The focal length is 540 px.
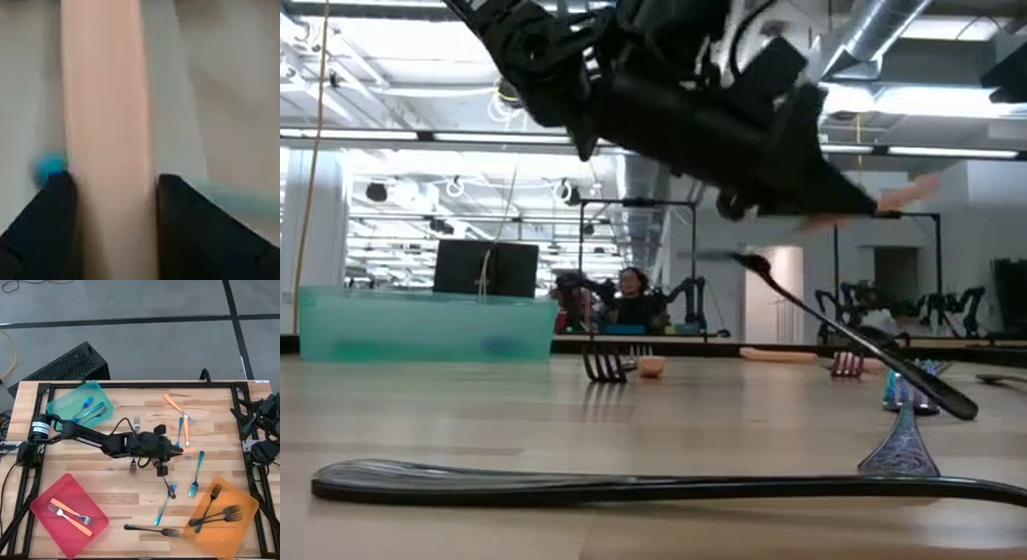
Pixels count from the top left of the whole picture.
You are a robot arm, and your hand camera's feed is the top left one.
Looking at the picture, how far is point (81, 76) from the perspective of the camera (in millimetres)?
99

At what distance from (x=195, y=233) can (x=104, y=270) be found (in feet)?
0.071

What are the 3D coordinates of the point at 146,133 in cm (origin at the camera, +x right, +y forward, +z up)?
(0.1, 9.8, 0.1)

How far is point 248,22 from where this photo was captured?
34.6 cm

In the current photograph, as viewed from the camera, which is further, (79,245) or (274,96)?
(274,96)

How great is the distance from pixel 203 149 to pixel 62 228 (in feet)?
0.654

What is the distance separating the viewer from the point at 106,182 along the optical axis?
0.096m

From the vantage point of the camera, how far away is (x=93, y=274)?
0.311 feet

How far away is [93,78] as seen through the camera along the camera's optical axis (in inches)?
3.89

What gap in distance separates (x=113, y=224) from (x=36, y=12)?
0.295m

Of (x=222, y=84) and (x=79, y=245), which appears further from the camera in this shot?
(x=222, y=84)

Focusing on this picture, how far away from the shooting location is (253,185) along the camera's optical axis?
0.259 m

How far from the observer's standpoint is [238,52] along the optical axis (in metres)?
0.326

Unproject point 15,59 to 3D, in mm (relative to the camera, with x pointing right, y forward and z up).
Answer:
(-78, 329, 50)

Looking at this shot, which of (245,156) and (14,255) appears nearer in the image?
(14,255)

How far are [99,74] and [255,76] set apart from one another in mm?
225

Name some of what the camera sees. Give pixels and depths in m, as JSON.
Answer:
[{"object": "orange-handled fork", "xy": [96, 136], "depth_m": 0.098}]

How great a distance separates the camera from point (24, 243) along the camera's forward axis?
0.244ft
